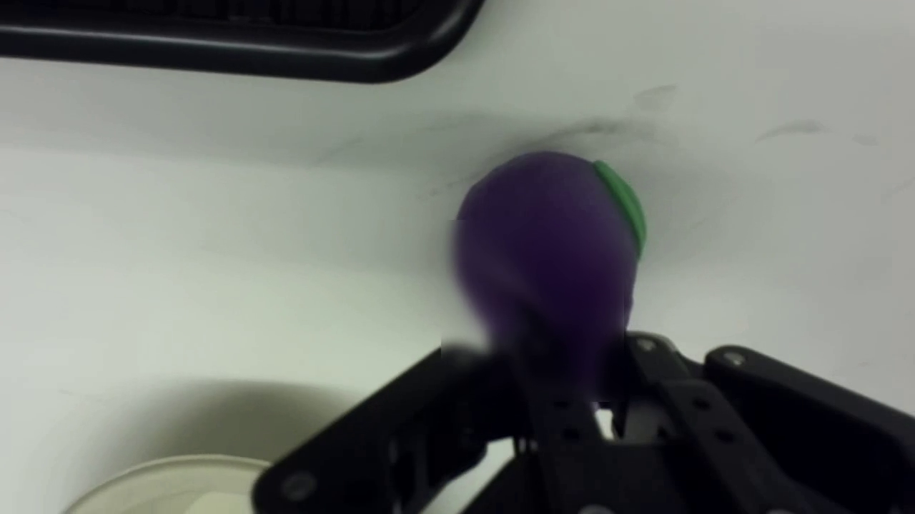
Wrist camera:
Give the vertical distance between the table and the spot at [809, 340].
~0.0 centimetres
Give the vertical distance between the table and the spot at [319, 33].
~1.8 centimetres
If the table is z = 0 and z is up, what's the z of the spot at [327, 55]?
~2.2 centimetres
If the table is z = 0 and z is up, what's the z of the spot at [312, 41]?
~2.0 centimetres
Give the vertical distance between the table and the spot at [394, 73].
~2.0 centimetres
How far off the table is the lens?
~18.7 centimetres
